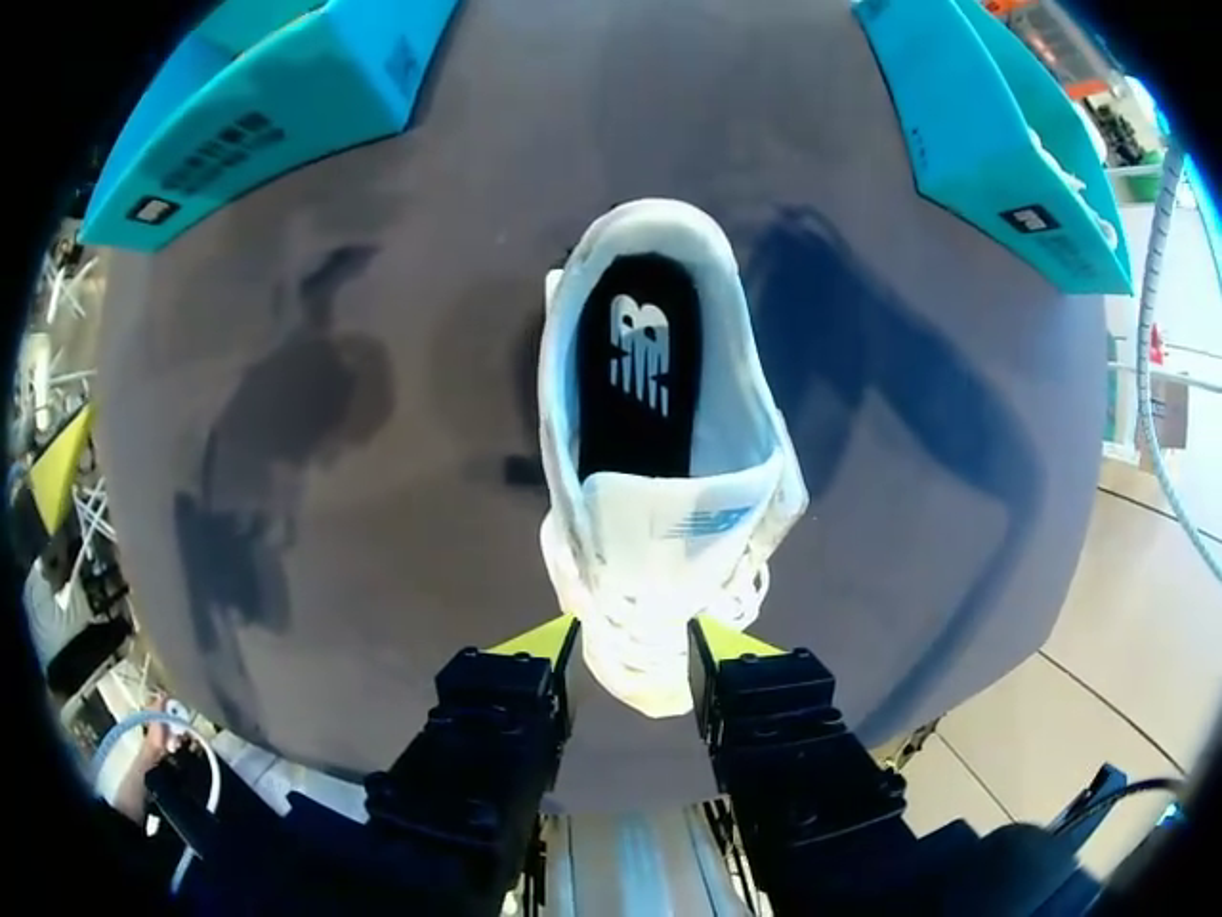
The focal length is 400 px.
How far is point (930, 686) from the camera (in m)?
0.37
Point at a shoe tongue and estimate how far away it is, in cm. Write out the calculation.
Position in the image: (669, 533)
Edges: (594, 537), (759, 518)
Size in pixels = sqrt((759 - 594)^2 + (537 - 518)^2) = 166 px
True size: about 5.6 cm
Distance = focal length * true size / size in pixels = 400 * 5.6 / 166 = 13.5 cm
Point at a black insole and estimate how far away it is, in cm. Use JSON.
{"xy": [638, 329], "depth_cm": 18.6}
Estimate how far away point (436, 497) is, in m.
0.23
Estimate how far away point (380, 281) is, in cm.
19.6
